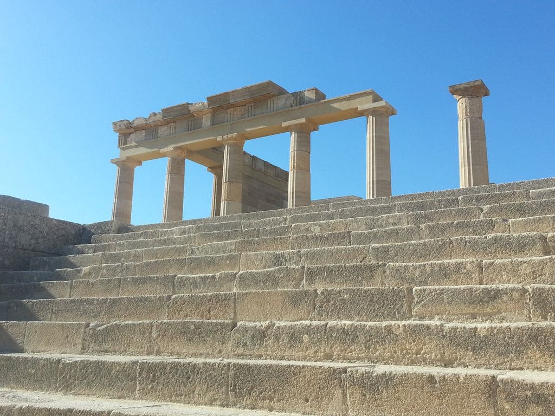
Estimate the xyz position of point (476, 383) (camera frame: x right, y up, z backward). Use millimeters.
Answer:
(1453, -1287, -3822)

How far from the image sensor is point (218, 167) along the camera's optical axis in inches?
1045

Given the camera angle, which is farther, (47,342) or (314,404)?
(47,342)

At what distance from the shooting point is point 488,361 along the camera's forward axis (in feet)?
14.2

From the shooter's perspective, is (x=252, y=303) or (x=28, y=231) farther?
(x=28, y=231)

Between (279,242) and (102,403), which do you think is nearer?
(102,403)

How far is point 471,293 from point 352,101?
1471 centimetres

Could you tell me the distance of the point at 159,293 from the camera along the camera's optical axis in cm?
765

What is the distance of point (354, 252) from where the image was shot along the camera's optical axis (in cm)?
692

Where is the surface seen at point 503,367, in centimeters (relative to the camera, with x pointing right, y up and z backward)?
(184, -130, -424)

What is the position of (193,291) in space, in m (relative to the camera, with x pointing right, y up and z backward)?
(-1.18, -1.17, -7.33)

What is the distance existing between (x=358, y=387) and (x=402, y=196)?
240 inches

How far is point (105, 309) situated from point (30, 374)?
4.58 feet

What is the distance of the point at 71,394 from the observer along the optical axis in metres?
5.85

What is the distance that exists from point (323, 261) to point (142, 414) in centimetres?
336

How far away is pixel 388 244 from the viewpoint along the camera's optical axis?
668 cm

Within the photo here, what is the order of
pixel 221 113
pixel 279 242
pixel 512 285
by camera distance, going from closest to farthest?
pixel 512 285 → pixel 279 242 → pixel 221 113

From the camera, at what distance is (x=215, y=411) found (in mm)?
4652

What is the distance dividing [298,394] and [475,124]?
45.5ft

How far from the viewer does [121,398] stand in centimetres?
550

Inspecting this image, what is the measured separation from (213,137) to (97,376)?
1711 cm

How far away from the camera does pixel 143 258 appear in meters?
9.61

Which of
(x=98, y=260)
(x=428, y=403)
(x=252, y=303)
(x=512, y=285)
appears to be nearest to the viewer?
(x=428, y=403)
